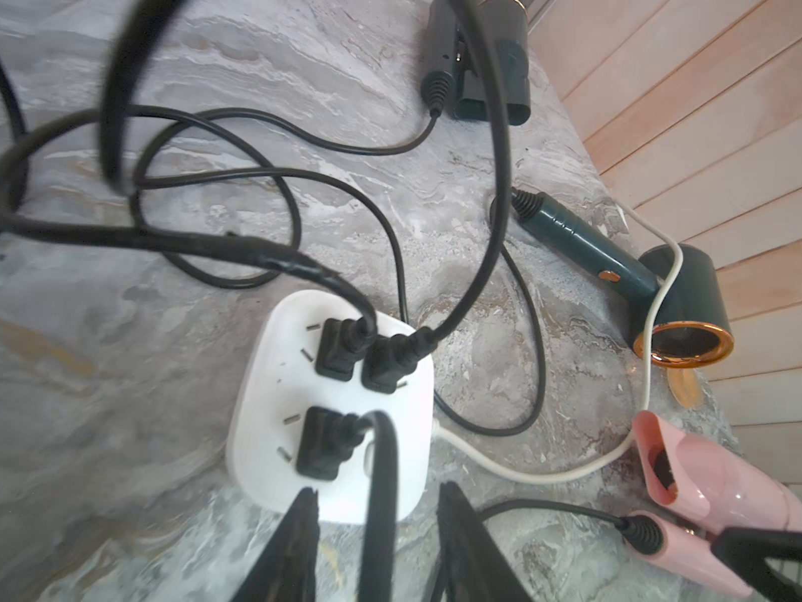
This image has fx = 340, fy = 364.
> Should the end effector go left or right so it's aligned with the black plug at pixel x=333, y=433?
Left
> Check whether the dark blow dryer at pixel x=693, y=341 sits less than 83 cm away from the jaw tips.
Yep
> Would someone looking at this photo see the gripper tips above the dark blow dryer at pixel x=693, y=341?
Nope
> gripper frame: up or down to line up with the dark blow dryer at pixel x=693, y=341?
Down
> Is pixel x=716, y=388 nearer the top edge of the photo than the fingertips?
Yep
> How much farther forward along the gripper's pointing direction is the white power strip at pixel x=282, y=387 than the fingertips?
5.3 cm
